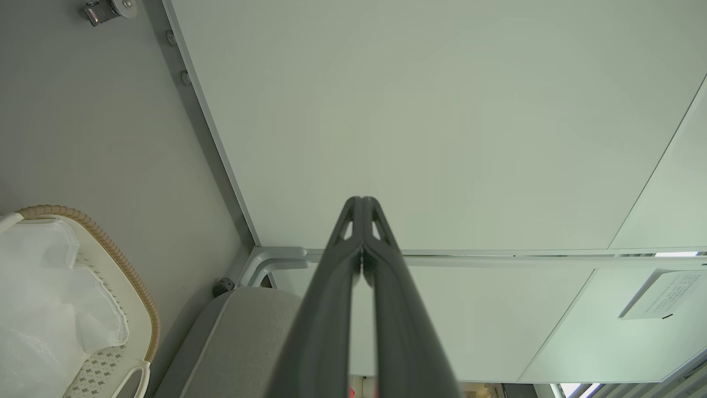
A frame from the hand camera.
What is the distance between the camera and the spot at pixel (185, 329)?
[A] 106.2 cm [B] 67.0 cm
=> [B]
Depth-wise, how much farther is the spot at pixel (116, 128) than the spot at pixel (80, 50)?
[A] 15.1 cm [B] 7.2 cm
=> [B]
Between the spot at pixel (539, 42) and the spot at pixel (453, 259), what's closest to the camera?
[A] the spot at pixel (539, 42) [B] the spot at pixel (453, 259)
=> [A]
